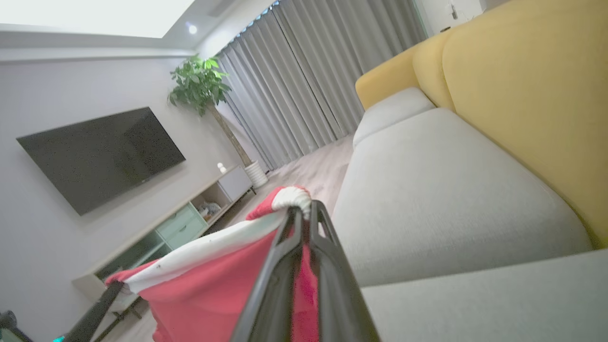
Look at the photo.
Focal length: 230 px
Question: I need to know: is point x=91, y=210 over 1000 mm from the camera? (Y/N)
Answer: Y

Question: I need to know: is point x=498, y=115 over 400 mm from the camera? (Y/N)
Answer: Y

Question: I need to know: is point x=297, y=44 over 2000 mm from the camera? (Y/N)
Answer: Y

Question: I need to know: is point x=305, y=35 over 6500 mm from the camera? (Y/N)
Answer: N

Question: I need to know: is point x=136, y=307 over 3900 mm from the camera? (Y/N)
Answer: N

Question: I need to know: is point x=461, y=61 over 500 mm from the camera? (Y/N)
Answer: Y

